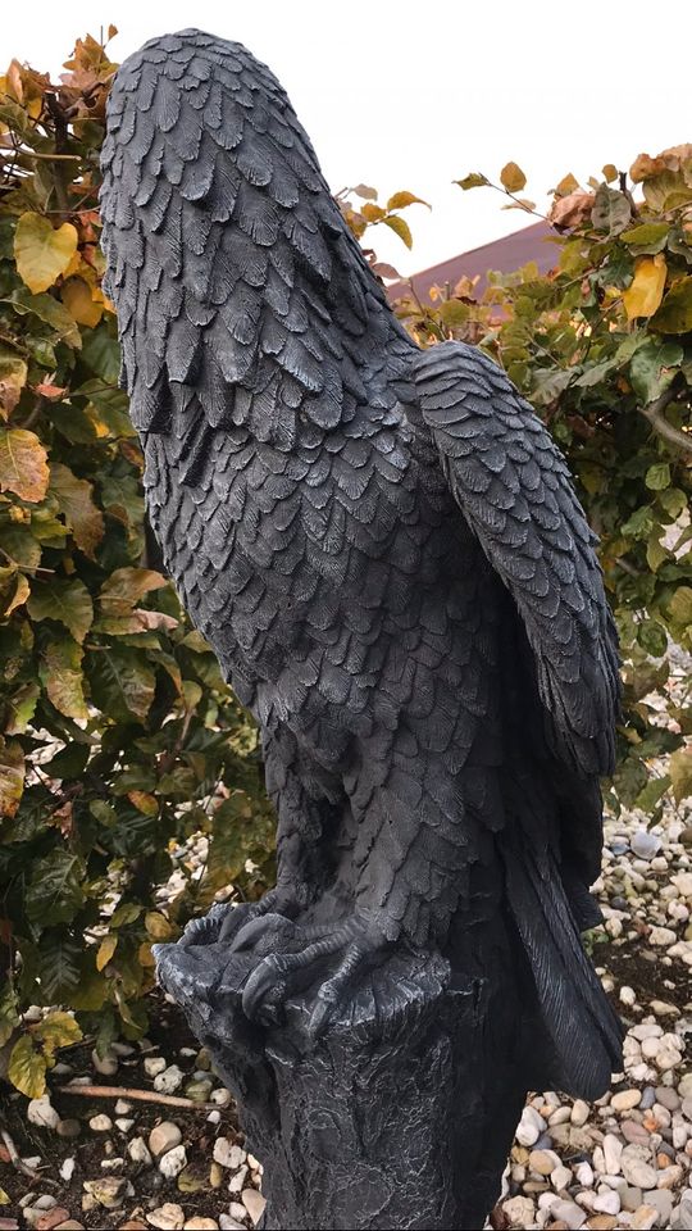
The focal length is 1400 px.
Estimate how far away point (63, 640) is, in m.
1.07
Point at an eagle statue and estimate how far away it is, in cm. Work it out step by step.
Location: (362, 568)
Endpoints: (173, 39), (568, 1089)
Size in the image = sqrt((568 - 173)^2 + (1089 - 39)^2) = 1122 px
Real size ≈ 56.4 cm
Distance = focal length * real size / size in the image = 1400 * 56.4 / 1122 = 70.4 cm
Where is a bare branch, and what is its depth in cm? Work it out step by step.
Location: (136, 1095)
Endpoints: (58, 1086), (218, 1107)
Size in the image = sqrt((218 - 58)^2 + (1107 - 1086)^2) = 161 px
Real size ≈ 13.8 cm
Distance = focal length * real size / size in the image = 1400 * 13.8 / 161 = 120.0 cm
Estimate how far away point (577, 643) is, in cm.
69.0
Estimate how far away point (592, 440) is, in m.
1.14
